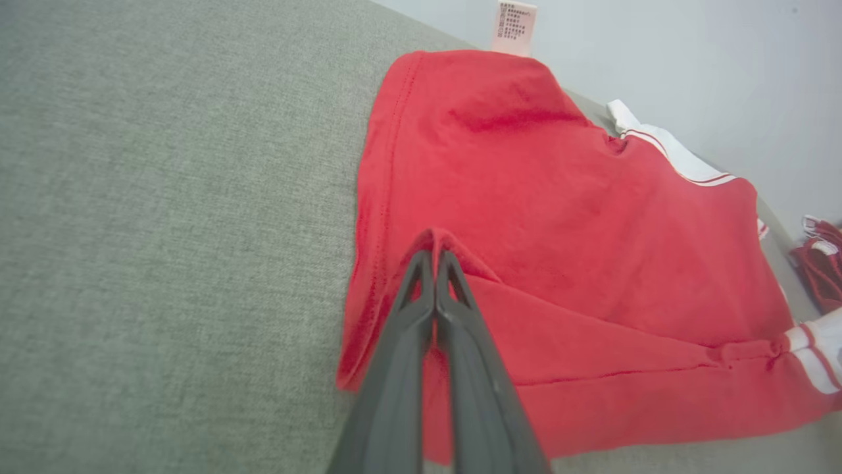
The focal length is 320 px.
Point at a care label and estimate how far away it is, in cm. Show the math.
Location: (513, 27)
Opposite edges: (494, 24), (533, 31)
Apparent span = sqrt((533 - 494)**2 + (31 - 24)**2) = 40 px
Physical span ~ 2.5 cm
Depth = focal length * physical span / apparent span = 320 * 2.5 / 40 = 20.0 cm
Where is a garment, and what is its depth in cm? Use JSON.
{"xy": [559, 231], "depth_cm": 19.0}
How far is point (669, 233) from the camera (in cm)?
23.3
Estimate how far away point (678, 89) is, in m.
0.56
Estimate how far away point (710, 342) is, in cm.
20.3
